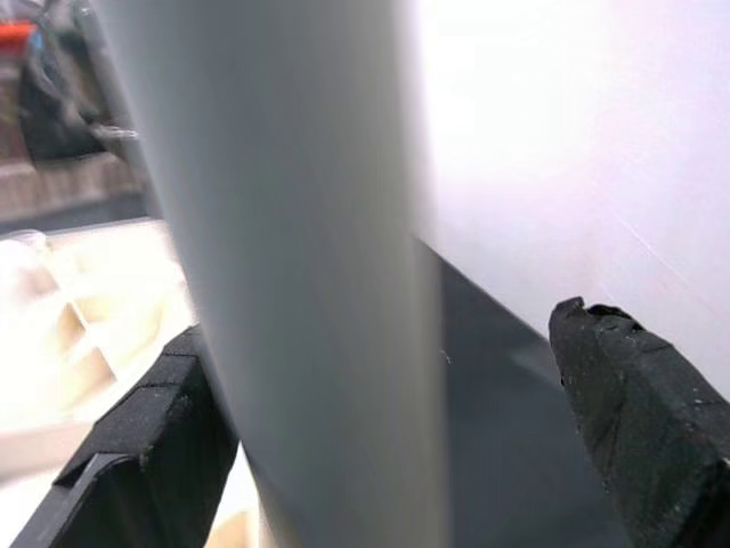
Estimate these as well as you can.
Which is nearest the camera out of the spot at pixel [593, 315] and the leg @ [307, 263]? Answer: The leg @ [307, 263].
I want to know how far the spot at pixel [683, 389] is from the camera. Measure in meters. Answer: About 0.066 m.
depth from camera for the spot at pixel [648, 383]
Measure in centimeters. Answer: About 6.8 cm.
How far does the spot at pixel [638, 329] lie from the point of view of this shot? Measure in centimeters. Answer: About 8.2 cm.
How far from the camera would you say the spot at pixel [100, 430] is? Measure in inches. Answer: About 2.5 in.
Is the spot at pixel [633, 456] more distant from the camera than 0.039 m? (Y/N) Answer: Y.
